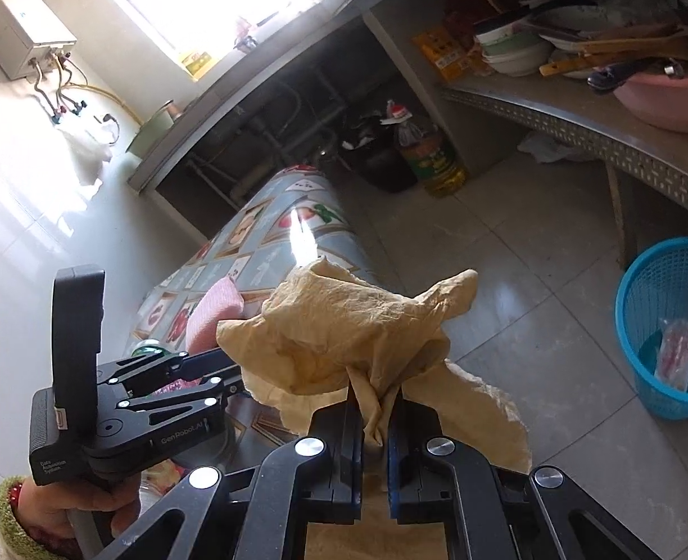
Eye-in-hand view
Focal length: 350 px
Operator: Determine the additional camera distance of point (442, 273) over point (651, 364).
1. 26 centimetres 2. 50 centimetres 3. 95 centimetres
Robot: 2
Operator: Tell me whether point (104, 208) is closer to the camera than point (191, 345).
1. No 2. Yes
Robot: 1
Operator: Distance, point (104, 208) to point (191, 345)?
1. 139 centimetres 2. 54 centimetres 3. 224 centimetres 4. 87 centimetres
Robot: 4
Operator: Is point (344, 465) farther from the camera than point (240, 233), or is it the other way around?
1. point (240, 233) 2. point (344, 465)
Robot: 1
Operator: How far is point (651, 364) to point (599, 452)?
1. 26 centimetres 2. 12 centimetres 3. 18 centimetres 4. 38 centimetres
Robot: 3
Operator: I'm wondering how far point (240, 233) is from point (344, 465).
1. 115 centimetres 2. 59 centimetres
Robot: 2
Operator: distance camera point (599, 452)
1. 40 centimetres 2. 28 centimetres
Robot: 1
